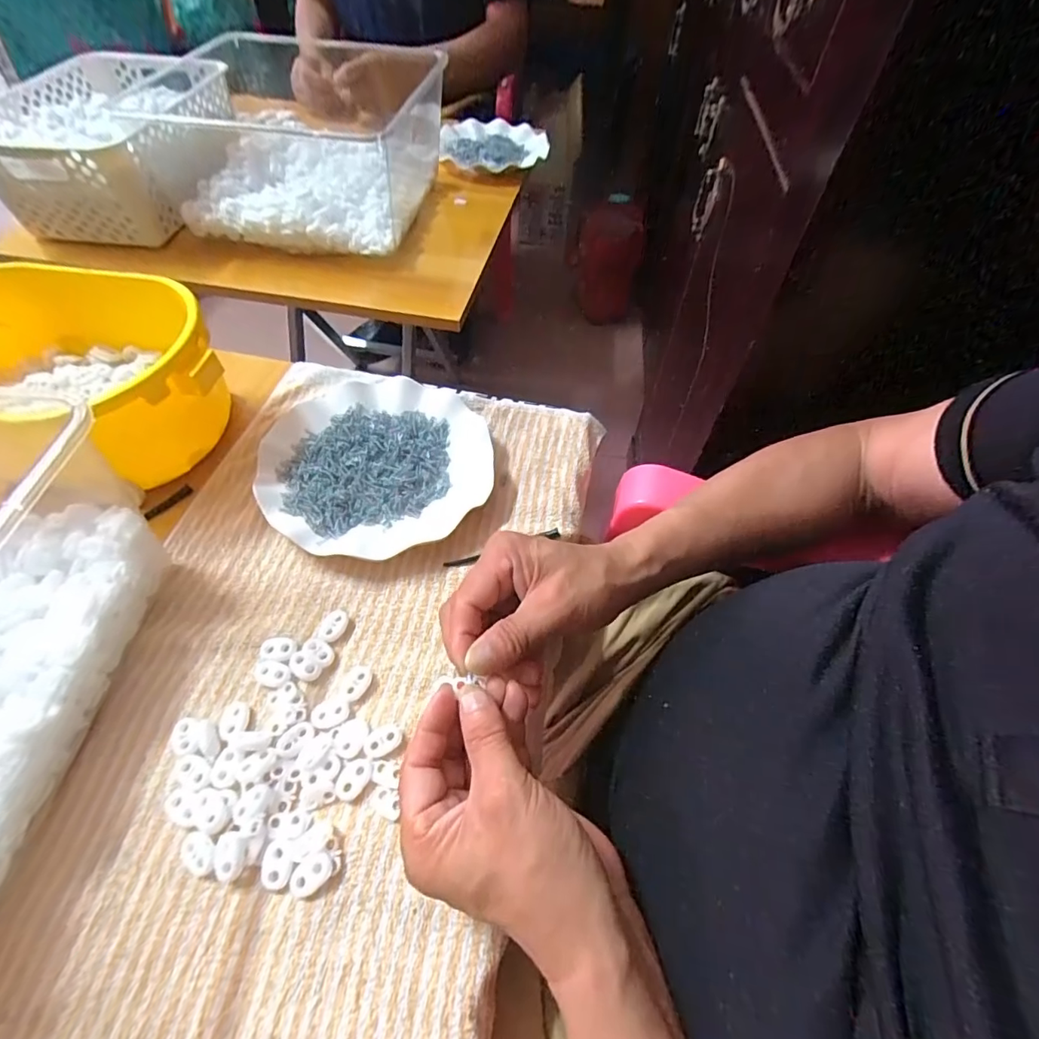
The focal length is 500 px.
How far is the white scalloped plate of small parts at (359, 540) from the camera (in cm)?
41.7
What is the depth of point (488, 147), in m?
0.763
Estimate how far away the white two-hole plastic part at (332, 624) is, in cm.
34.4
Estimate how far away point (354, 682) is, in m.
0.321
